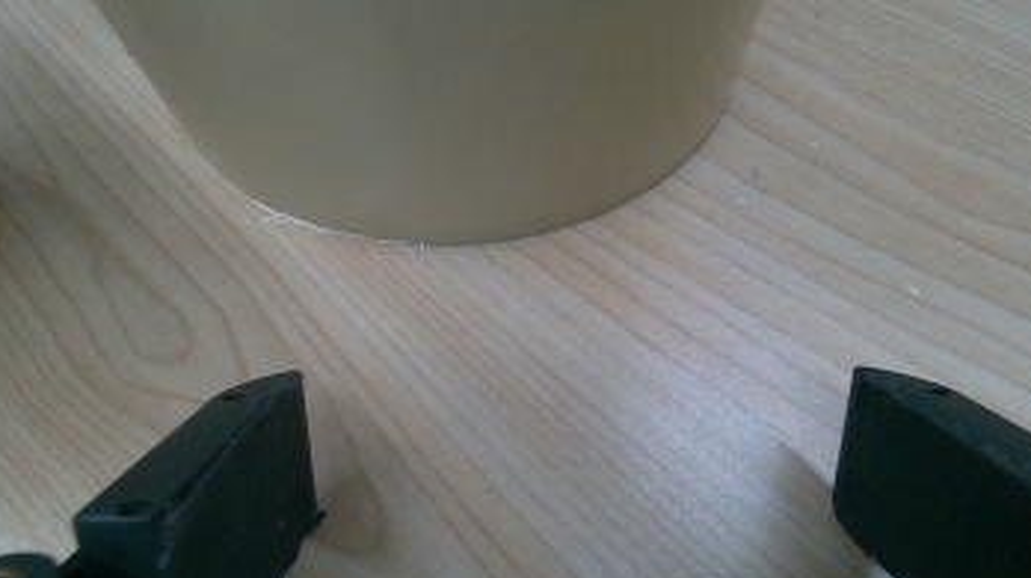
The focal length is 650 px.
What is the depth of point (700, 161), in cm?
13.5
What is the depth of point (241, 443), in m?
0.068
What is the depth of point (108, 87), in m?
0.148
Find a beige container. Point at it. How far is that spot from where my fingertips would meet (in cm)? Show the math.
Where the fingertips would meet: pixel (568, 393), depth ≈ 11.2 cm
Beige container: pixel (451, 123), depth ≈ 9.8 cm
Forward = object depth - fingertip depth = 9.8 - 11.2 = -1.4 cm
Right of the fingertips ≈ -1.9 cm
Down from the fingertips ≈ -4.2 cm
Distance = √(forward² + right² + down²) = √((-1.4)² + (-1.9)² + (-4.2)²) = 4.8 cm
